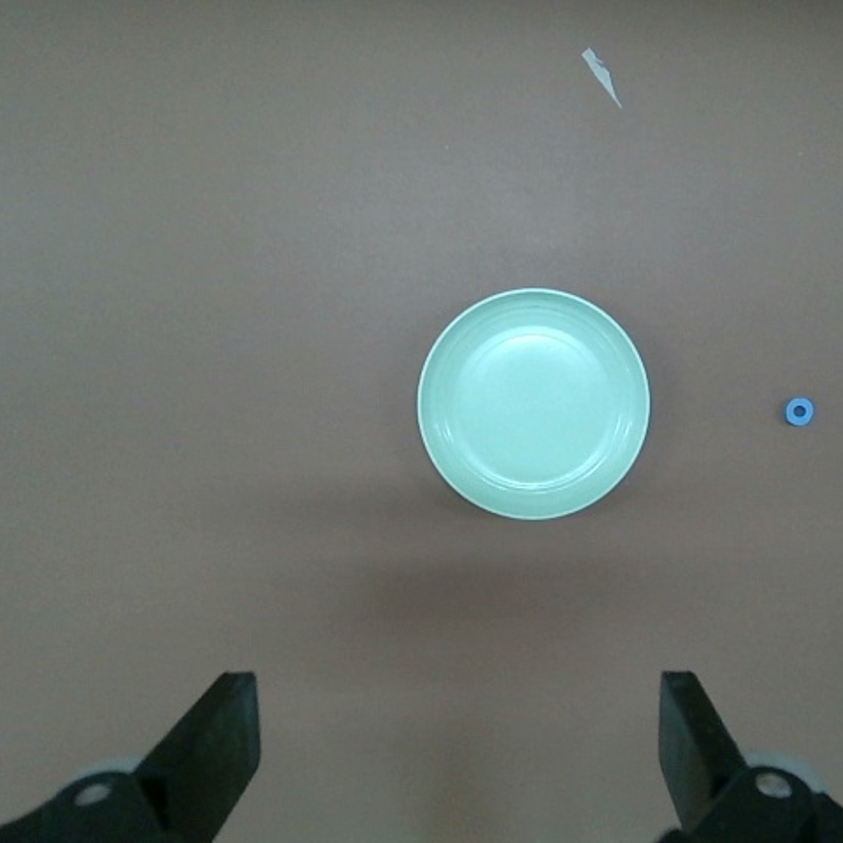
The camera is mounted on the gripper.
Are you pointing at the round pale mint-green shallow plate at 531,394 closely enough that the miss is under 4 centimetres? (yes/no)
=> No
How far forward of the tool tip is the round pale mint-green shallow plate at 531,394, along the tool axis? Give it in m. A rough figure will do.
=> 0.44 metres in the pointing direction.
